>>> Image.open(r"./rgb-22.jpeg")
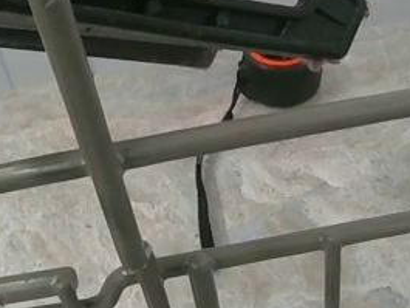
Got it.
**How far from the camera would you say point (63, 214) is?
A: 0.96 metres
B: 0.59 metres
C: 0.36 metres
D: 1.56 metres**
C

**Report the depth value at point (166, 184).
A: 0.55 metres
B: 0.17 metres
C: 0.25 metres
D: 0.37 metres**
D

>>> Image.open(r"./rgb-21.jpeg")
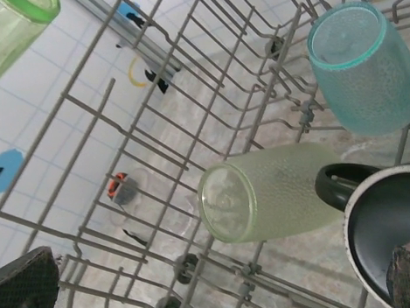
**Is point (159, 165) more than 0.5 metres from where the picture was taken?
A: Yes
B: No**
A

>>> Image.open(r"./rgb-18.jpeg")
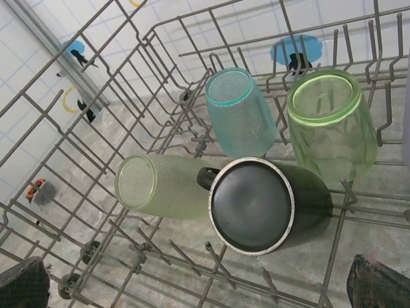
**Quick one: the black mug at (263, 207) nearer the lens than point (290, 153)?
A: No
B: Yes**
B

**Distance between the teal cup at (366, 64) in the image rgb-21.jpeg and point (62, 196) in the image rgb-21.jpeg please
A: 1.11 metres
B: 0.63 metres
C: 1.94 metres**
B

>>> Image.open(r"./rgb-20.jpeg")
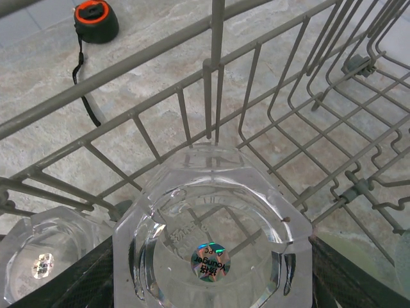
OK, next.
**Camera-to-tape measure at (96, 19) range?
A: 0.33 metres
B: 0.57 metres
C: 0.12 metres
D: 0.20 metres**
A

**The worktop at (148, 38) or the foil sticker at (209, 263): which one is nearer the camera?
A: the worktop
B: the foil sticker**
B

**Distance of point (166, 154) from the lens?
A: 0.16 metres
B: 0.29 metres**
B

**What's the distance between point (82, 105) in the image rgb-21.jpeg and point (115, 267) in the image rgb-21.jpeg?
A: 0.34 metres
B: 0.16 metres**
A

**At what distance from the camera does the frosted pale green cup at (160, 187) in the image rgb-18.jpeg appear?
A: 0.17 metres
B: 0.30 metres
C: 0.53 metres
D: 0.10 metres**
B

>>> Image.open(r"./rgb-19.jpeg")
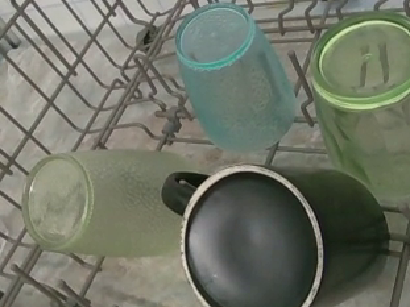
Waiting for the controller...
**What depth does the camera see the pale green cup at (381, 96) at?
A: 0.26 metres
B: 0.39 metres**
A

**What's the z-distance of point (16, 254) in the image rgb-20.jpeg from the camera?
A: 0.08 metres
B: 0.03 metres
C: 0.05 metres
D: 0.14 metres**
D

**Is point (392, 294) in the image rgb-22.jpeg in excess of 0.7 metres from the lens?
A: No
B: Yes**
A

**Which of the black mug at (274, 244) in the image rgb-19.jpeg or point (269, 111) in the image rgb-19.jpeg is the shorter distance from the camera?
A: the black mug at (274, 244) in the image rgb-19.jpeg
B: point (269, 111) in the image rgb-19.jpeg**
A

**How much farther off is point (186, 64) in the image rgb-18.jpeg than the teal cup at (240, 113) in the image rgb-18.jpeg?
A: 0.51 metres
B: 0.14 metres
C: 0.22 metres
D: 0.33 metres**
D

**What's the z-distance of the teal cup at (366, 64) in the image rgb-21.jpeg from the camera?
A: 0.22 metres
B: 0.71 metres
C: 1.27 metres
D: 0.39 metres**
A

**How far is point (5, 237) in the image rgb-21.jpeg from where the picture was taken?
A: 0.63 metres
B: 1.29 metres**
A

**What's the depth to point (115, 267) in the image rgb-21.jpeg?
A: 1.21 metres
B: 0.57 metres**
B

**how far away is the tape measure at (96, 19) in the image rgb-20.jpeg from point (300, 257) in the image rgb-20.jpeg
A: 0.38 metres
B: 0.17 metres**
A

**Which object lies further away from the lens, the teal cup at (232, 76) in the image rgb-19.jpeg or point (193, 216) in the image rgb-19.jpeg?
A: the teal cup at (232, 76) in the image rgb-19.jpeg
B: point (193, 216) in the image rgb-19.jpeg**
A

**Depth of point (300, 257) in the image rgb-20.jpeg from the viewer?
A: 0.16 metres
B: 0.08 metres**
B

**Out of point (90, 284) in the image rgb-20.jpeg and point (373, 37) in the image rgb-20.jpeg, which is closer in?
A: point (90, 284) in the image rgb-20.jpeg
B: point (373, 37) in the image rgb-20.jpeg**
A

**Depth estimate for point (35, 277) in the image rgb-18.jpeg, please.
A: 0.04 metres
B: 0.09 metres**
B

